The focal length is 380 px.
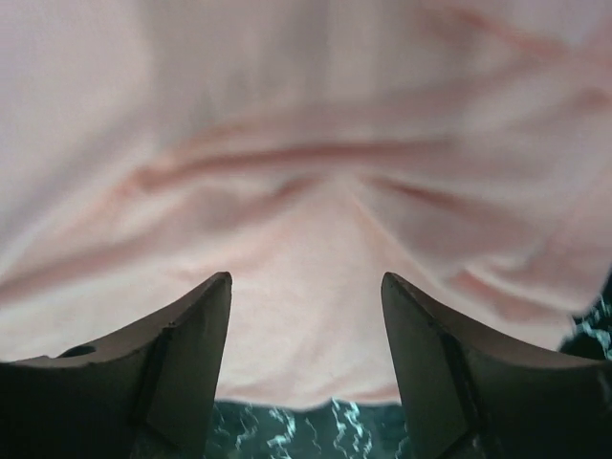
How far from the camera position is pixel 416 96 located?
14.7cm

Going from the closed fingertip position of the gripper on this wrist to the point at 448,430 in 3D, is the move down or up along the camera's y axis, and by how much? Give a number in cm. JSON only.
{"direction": "down", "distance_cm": 2.5}

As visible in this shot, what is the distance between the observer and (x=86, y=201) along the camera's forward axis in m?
0.19

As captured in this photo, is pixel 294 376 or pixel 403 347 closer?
pixel 403 347

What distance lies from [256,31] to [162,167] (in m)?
0.07

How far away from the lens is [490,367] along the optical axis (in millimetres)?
64

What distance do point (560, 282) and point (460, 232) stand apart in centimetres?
6.7

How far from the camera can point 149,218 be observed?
0.19m

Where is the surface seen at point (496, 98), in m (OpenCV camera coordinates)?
(0.073, -0.053, 0.146)

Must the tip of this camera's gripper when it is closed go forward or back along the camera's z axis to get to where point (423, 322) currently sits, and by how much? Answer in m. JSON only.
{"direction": "back", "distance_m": 0.049}

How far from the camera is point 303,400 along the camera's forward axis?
0.902ft

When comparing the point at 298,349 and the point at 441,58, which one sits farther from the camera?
the point at 298,349

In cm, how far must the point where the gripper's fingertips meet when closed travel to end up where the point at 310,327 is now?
8.8

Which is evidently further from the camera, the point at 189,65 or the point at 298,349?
the point at 298,349

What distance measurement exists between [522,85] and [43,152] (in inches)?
8.20

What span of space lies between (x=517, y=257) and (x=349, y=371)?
129 mm

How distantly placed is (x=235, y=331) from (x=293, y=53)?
0.17 m

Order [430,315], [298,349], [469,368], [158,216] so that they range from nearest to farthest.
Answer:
[469,368]
[430,315]
[158,216]
[298,349]

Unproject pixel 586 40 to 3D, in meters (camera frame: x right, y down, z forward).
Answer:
(0.099, -0.069, 0.133)

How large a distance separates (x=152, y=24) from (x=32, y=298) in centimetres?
18.8

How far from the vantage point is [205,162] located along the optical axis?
0.556ft

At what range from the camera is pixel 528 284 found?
19.9cm

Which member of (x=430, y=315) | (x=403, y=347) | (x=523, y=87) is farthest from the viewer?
(x=523, y=87)

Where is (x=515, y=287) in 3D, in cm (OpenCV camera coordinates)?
(11.1, 2.9, 20.1)

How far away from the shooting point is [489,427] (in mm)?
64

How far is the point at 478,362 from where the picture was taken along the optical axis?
68 mm

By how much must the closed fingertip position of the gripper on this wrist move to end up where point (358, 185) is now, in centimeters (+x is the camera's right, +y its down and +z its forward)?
(2.4, -4.2, 2.2)
